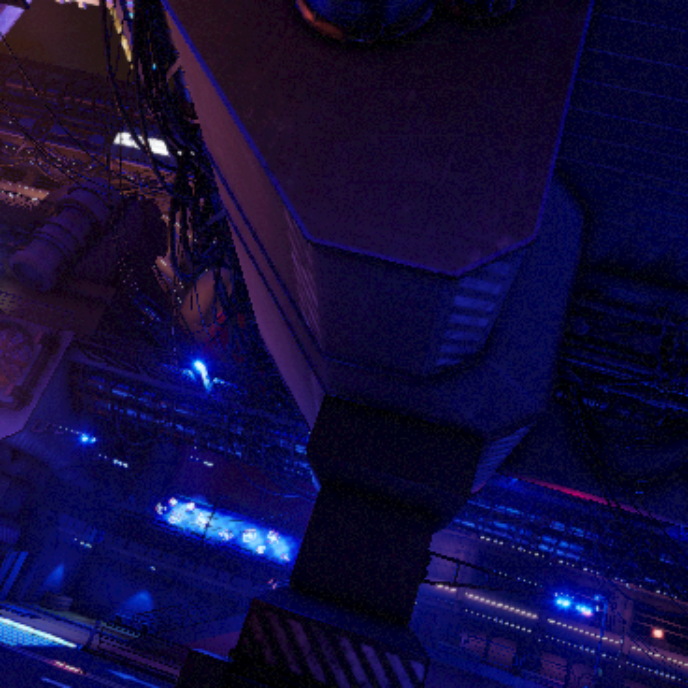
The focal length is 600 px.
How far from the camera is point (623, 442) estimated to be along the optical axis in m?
13.7

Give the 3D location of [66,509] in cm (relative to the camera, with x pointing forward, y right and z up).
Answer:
(3456, -1651, -997)

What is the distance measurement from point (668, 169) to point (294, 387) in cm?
941

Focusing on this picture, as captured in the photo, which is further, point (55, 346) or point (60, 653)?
point (55, 346)

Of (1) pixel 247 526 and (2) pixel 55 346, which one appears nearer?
(2) pixel 55 346

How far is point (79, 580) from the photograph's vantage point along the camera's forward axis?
123 feet

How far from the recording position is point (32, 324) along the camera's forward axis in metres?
29.8

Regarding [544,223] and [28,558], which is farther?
[28,558]

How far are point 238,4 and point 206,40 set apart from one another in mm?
783

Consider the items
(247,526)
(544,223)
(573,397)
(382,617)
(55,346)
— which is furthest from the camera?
(247,526)

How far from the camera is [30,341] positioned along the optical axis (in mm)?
29456

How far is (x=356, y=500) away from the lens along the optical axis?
10.4 meters

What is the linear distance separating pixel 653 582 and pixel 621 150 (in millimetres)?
23943

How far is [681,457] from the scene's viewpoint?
14.1 metres

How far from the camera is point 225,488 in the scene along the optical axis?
156 ft

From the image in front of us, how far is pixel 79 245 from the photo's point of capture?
1476 inches

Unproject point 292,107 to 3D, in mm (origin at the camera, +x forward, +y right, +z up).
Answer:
(7852, -646, 2897)

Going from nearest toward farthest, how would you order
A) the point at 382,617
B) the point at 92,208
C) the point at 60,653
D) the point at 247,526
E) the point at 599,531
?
1. the point at 382,617
2. the point at 60,653
3. the point at 599,531
4. the point at 92,208
5. the point at 247,526

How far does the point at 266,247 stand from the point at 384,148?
128 inches

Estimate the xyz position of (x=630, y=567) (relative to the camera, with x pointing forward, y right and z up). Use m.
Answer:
(27.08, 13.43, -10.56)

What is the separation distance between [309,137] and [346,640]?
7.26m

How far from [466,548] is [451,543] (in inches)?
44.2

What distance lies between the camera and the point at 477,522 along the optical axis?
28455 mm
